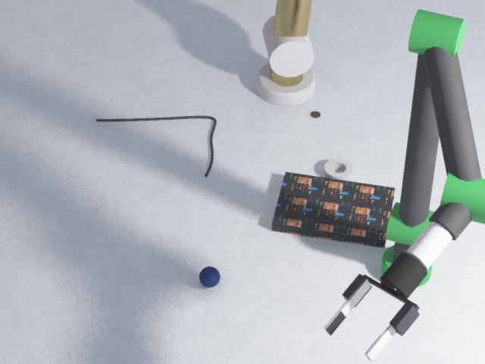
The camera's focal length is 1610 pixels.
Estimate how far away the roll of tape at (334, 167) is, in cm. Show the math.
Real size ≈ 5.7 cm
Edge pixels: (324, 166), (352, 171)
Apparent size = √((352 − 324)² + (171 − 166)²) = 28 px
Depth = focal length × real size / apparent size = 1610 × 5.7 / 28 = 327.8 cm
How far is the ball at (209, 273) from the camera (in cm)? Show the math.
Real size ≈ 3.8 cm
Edge pixels: (209, 266), (209, 287)
Apparent size = 287 − 266 = 21 px
Depth = focal length × real size / apparent size = 1610 × 3.8 / 21 = 291.3 cm
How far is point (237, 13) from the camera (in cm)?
367.3
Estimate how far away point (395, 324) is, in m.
2.543
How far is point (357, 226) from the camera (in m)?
3.124
